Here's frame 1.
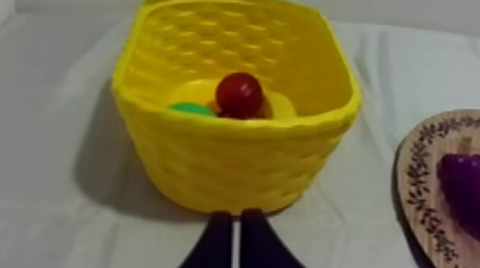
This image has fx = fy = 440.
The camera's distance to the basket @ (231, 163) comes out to 31.1 centimetres.
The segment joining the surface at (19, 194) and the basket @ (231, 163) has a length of 20.6 centimetres.
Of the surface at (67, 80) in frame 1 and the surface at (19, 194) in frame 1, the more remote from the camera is the surface at (67, 80) in frame 1.
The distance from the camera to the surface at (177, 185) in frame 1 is 33.6 centimetres.
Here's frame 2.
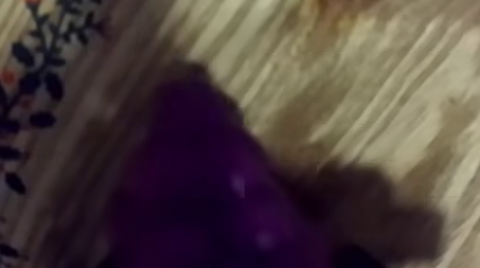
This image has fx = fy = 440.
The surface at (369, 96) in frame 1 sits 51.3 centimetres from the camera.
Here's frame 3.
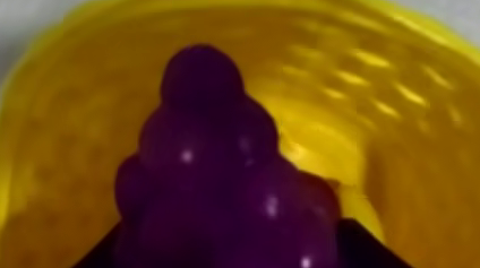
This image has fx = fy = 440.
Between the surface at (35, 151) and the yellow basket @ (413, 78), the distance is 15.0 centimetres.
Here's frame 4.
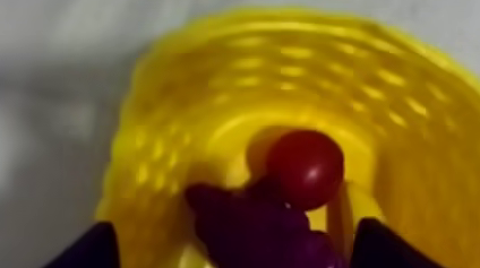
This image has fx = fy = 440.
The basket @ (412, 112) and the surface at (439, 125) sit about 1.9 centimetres from each other.
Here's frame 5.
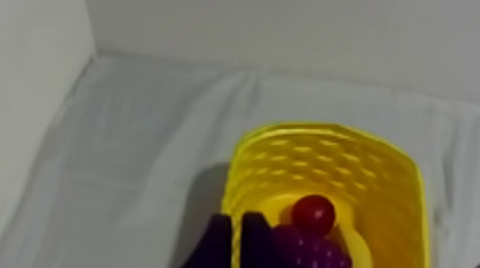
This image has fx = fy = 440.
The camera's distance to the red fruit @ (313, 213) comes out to 47.2 centimetres.
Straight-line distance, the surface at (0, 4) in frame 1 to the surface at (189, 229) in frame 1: 52.3 centimetres.
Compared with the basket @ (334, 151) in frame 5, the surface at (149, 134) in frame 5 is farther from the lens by 11.7 centimetres.
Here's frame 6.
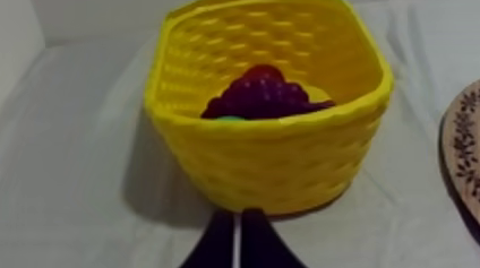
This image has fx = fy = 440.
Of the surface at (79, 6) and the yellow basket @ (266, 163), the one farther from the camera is the surface at (79, 6).
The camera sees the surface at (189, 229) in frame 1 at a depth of 34.4 centimetres.
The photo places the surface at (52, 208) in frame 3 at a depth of 16.0 centimetres.
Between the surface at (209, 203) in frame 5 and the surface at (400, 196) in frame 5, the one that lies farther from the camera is the surface at (209, 203) in frame 5.
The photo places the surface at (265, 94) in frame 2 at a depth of 12.0 centimetres.
